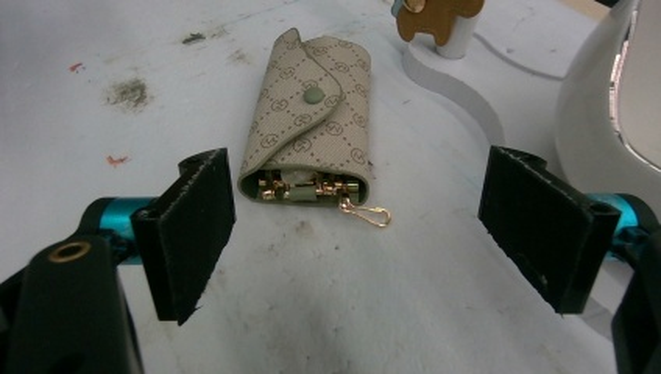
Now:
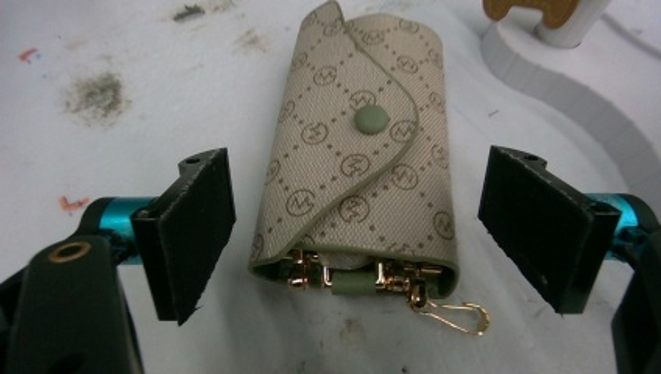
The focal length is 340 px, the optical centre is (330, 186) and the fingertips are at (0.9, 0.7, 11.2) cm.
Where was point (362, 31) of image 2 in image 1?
[313, 47]
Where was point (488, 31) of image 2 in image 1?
[405, 49]
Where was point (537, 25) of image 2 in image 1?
[434, 44]
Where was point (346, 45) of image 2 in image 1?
[301, 55]
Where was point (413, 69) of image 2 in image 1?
[346, 69]
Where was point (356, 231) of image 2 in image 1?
[303, 156]
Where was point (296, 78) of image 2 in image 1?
[269, 76]
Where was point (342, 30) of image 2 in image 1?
[299, 45]
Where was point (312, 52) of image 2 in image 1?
[280, 59]
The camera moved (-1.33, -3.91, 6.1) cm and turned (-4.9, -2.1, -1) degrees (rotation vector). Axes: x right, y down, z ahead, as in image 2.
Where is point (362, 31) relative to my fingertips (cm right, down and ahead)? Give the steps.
Match in image 1: (313, 47)
Lens distortion: small
Corrected for the turn = (313, 47) rotated by (4.9, 2.1, 1) degrees = (328, 12)
Shift in x = 328 - 362 = -34 px
Pixels from centre = 328 - 330 = -2 px
Depth = (focal length * move right - pixels from centre * move ahead) / shift = (340 * (-1.33) - (-2) * 6.1) / (-34) = (-452.2 - (-12.2)) / (-34) = -440 / (-34) = 12.9 cm
Right of the camera = (x - centre x) * depth / focal length = (362 - 330) * 12.9 / 340 = 1.2 cm
Down from the camera = (y - centre y) * depth / focal length = (31 - 186) * 12.9 / 340 = -5.9 cm
Offset = (right, down, depth) - fingertips = (1.2, -5.9, 12.9) - (0.9, 0.7, 11.2) = (0.3, -6.6, 1.7) cm
Between the fingers? no
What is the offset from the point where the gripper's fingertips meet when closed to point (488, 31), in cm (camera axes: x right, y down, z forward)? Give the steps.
Match in image 1: (405, 49)
Lens distortion: small
Corrected for the turn = (405, 49) rotated by (4.9, 2.1, 1) degrees = (424, 14)
Shift in x = 424 - 488 = -64 px
Pixels from centre = 424 - 330 = 94 px
Depth = (focal length * move right - pixels from centre * move ahead) / shift = (340 * (-1.33) - 94 * 6.1) / (-64) = (-452.2 - 573.4) / (-64) = -1025.6 / (-64) = 16.0 cm
Right of the camera = (x - centre x) * depth / focal length = (488 - 330) * 16.0 / 340 = 7.4 cm
Down from the camera = (y - centre y) * depth / focal length = (31 - 186) * 16.0 / 340 = -7.3 cm
Offset = (right, down, depth) - fingertips = (7.4, -7.3, 16.0) - (0.9, 0.7, 11.2) = (6.5, -8.0, 4.8) cm
Between the fingers? no
